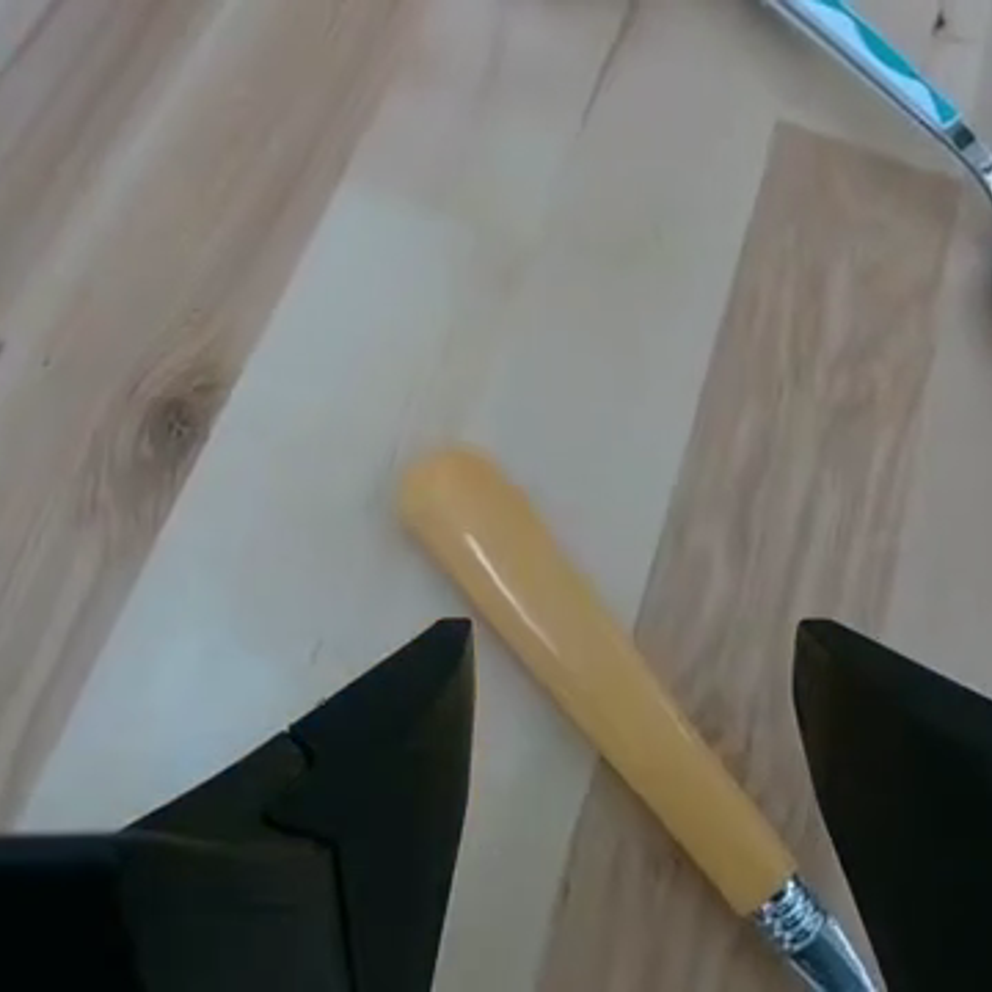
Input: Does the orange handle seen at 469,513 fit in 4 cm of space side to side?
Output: Yes
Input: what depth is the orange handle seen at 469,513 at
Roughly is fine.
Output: ~16 cm
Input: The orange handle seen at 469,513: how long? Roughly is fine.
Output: ~10 cm
